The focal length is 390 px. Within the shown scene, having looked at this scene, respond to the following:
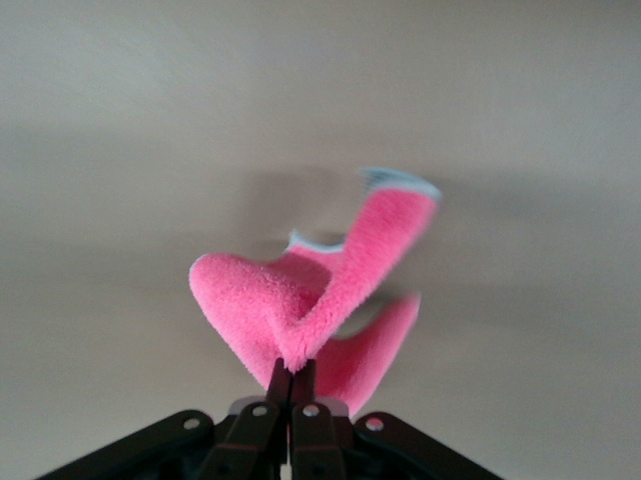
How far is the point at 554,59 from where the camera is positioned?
254 millimetres

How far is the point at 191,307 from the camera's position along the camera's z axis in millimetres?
315

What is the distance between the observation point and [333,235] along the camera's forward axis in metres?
0.294

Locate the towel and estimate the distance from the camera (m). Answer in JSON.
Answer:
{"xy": [300, 300], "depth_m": 0.183}

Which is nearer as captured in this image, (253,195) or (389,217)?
(389,217)

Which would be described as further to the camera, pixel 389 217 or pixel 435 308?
pixel 435 308

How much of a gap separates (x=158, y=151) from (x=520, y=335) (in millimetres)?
317

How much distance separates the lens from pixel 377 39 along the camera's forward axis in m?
0.252

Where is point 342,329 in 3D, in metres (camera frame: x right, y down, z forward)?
(0.015, 0.070, 0.310)

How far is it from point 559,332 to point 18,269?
1.450 feet

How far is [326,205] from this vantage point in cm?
28.7

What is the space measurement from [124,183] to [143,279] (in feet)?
0.253

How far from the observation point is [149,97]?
0.872ft

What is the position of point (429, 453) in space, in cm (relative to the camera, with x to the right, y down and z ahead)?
(2.7, 5.3, 9.7)

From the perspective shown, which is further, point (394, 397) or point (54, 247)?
point (394, 397)

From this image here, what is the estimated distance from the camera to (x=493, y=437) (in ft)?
1.149

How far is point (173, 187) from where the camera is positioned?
0.285 metres

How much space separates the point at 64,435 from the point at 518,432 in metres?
0.419
